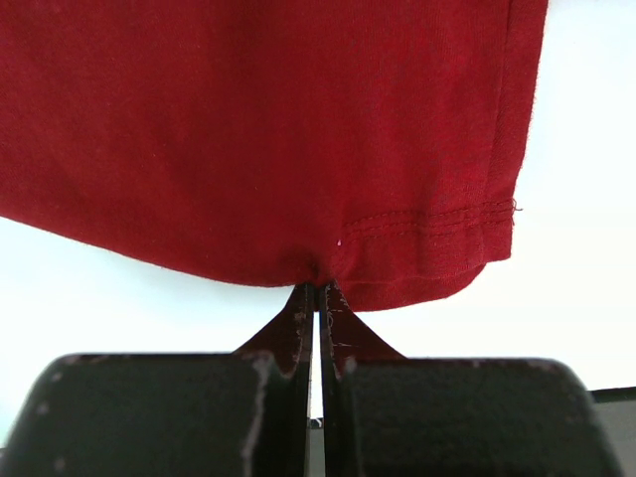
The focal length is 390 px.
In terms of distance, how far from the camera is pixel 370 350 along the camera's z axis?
8.4 cm

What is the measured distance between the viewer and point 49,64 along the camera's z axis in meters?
0.109

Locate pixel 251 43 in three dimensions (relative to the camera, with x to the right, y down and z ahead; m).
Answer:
(-0.019, -0.055, 0.107)

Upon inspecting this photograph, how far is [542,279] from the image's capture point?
0.154m

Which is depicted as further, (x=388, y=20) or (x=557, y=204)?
(x=557, y=204)

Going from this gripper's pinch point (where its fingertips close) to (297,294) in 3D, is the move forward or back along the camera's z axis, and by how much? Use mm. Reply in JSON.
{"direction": "back", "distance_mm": 25}

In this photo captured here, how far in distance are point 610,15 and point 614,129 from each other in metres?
0.034

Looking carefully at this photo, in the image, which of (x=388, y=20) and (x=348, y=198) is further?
(x=348, y=198)

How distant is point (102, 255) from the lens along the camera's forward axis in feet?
0.480

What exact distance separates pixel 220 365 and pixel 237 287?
0.402 ft

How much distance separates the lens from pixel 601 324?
166 millimetres

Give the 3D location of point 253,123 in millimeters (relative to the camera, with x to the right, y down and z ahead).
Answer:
(-21, -36, 118)

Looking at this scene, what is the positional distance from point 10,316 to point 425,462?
0.191 meters

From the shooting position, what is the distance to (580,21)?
0.108m

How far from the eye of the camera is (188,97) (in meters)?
0.115

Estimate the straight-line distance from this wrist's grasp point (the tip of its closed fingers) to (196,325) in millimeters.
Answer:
56

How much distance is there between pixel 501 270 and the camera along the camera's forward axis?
151 mm

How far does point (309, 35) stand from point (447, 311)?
4.58 inches

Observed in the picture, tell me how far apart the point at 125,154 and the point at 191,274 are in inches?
1.84

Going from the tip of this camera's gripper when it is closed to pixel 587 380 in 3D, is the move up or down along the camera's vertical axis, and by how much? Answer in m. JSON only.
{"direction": "down", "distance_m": 0.048}

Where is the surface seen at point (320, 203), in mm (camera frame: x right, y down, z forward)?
(0, -13, 128)

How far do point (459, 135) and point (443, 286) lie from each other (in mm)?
56

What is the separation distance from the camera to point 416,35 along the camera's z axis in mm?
105

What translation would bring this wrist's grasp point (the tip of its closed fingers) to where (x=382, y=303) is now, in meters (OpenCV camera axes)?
(0.025, 0.006, 0.000)

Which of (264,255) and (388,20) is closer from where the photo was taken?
(388,20)
